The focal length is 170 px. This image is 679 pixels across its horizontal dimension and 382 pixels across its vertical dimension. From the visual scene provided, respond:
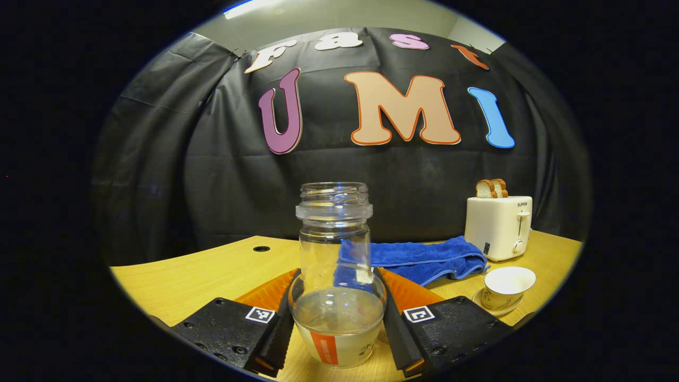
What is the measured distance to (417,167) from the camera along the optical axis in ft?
1.57

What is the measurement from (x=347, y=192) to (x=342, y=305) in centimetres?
7.4

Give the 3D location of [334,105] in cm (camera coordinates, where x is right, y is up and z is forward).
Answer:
(-1.6, 34.6, 50.3)

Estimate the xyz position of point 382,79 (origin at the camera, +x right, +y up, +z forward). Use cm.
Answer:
(15.2, 46.2, 45.6)

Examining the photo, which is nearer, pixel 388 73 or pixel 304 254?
pixel 304 254

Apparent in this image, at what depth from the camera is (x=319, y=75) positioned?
50.4cm

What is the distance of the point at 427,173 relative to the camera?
0.47m

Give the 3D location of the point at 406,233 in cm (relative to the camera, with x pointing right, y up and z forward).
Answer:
(21.2, -13.8, 49.8)

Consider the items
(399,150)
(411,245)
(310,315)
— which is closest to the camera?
(310,315)

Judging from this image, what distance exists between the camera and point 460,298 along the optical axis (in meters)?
0.06

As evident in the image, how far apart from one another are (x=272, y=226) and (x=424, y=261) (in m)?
0.53

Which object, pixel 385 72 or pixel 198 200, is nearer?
pixel 385 72

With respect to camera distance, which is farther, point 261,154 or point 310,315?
point 261,154

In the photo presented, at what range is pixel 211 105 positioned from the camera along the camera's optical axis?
1.865 ft

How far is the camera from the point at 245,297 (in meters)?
0.08

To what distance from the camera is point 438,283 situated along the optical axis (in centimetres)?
23.3

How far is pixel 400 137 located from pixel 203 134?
2.824 feet

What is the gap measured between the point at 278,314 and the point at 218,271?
13.55 inches

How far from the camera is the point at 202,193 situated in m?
0.59

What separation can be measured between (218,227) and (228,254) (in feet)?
1.04

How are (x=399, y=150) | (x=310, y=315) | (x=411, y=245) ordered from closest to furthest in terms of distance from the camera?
1. (x=310, y=315)
2. (x=411, y=245)
3. (x=399, y=150)

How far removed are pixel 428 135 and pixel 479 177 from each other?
0.838ft

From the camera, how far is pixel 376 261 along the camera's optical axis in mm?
334
